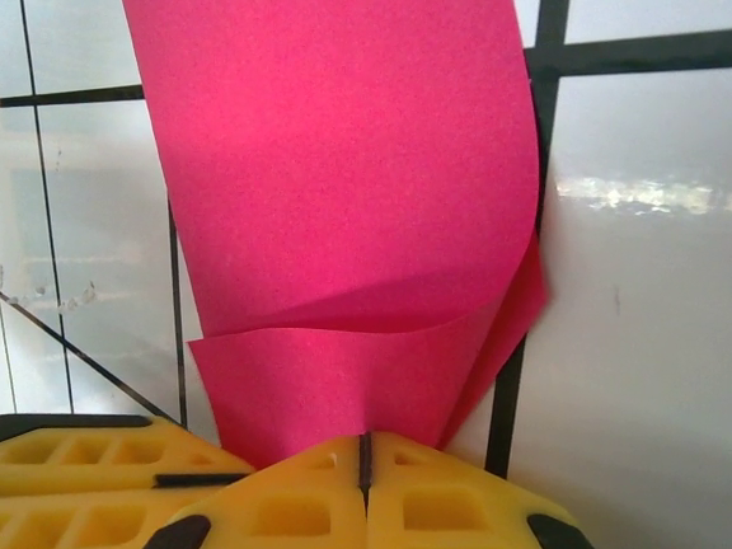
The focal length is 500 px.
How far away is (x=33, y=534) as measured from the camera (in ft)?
0.292

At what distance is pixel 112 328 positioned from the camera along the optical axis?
177 millimetres

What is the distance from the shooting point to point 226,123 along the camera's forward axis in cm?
11.1

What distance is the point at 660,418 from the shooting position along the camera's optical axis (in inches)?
2.56

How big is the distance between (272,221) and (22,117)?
164 millimetres

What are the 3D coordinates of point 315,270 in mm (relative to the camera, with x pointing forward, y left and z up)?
(100, 10, 1)

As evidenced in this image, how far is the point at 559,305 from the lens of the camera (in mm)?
71

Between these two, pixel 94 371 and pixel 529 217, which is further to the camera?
pixel 94 371

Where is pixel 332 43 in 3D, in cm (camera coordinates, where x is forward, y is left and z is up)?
(8.8, 0.6, 4.0)

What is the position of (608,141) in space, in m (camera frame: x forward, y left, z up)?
(0.064, -0.031, 0.017)

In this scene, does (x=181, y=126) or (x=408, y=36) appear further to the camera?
(x=181, y=126)

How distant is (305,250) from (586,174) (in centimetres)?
5.5

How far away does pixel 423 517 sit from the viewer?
7.2 cm

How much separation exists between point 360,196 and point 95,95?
0.114 metres

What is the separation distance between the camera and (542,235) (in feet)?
0.234

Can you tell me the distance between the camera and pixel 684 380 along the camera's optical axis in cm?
6.3

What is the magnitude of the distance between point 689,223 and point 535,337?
0.082 feet

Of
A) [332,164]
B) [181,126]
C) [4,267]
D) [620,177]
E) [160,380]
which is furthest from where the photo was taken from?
[4,267]

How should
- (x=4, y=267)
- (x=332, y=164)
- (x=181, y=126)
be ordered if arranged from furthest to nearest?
1. (x=4, y=267)
2. (x=181, y=126)
3. (x=332, y=164)

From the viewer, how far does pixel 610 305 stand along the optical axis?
0.219ft

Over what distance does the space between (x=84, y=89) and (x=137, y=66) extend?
3.8cm

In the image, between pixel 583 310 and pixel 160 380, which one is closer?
pixel 583 310

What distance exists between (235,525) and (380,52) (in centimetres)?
7.3
